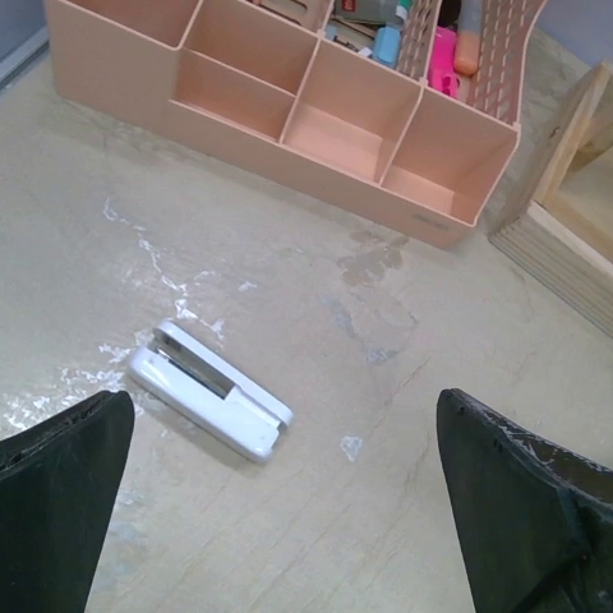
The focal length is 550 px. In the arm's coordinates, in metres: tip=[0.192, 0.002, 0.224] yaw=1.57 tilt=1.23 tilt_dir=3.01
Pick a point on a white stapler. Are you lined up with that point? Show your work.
White stapler: at (176, 369)
Going straight down, the gripper lands at: (182, 473)
Error right in the picture ≈ -0.012 m
Error up in the picture ≈ 0.057 m
Picture right, in the arm's axes = (cos(yaw), sin(yaw)) = (cos(1.57), sin(1.57)) = (0.001, 1.000)
Picture up, in the arm's axes = (-sin(yaw), cos(yaw)) = (-1.000, 0.001)
Move = error right * picture right + error up * picture up = -0.012 * (0.001, 1.000) + 0.057 * (-1.000, 0.001) = (-0.057, -0.012) m
New position = tip + move = (0.192, 0.002) + (-0.057, -0.012) = (0.135, -0.010) m
Distance to move = sqrt((-0.057)^2 + (-0.012)^2) = 0.058 m
Lined up (within 0.02 m)? 0.058 >= 0.02, so no
